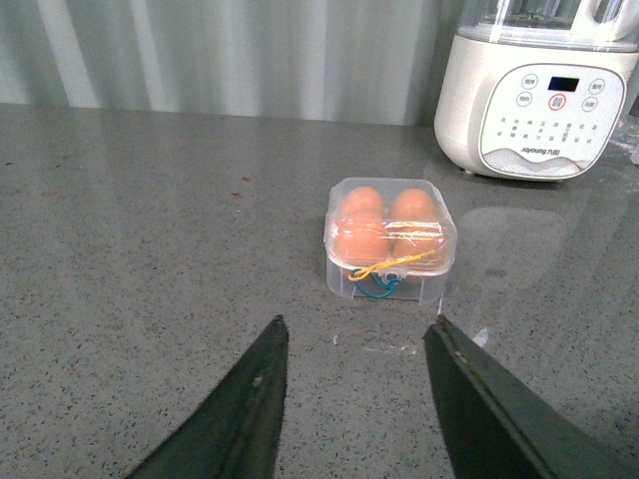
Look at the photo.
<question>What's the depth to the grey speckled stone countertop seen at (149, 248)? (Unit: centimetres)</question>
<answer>36.3 cm</answer>
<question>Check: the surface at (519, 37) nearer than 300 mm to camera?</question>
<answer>no</answer>
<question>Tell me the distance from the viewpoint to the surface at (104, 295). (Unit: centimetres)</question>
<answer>30.7 cm</answer>
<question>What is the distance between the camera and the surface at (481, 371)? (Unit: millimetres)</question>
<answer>76 mm</answer>
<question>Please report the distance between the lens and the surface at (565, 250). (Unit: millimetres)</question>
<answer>396 mm</answer>
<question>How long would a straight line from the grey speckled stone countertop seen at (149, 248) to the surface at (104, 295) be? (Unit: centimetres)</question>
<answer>6.8 cm</answer>
